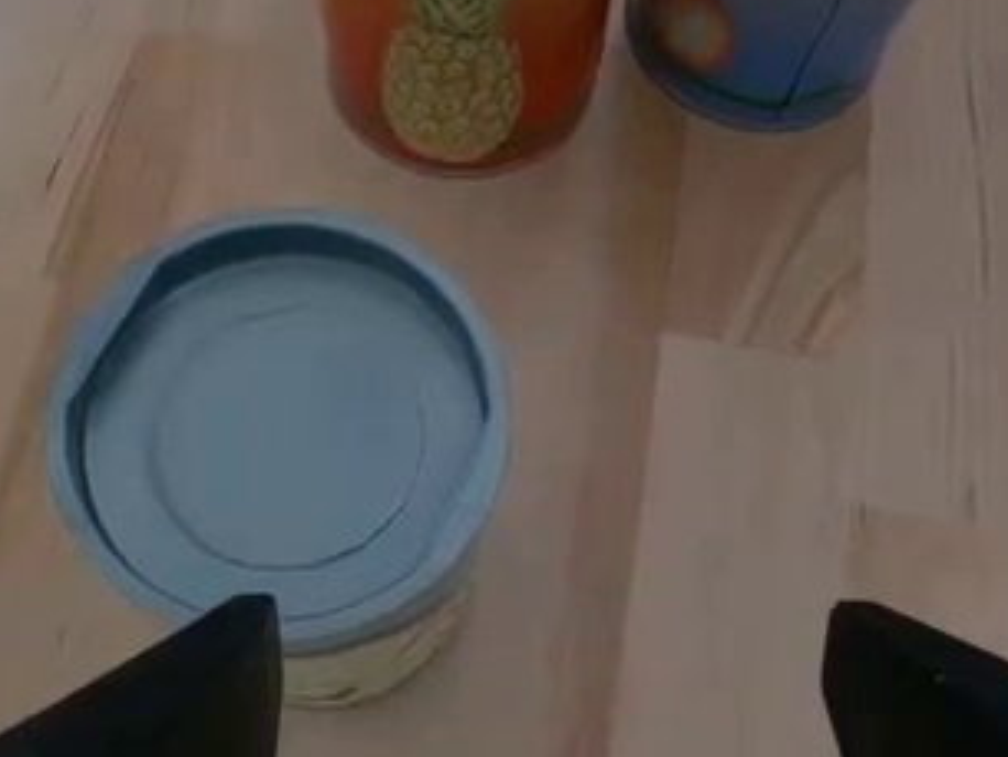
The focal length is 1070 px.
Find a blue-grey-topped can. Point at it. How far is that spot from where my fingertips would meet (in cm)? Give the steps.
Where the fingertips would meet: at (575, 660), depth ~ 11.0 cm
Blue-grey-topped can: at (279, 447), depth ~ 15.8 cm
Ahead = object depth - fingertip depth = 15.8 - 11.0 = 4.8 cm
Right of the fingertips ~ -3.9 cm
Down from the fingertips ~ -2.3 cm
Straight-line distance = sqrt(ahead**2 + right**2 + down**2) = sqrt(4.8**2 + (-3.9)**2 + (-2.3)**2) = 6.6 cm
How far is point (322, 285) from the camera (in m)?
0.164
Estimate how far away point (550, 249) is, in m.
0.257
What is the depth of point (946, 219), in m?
0.265
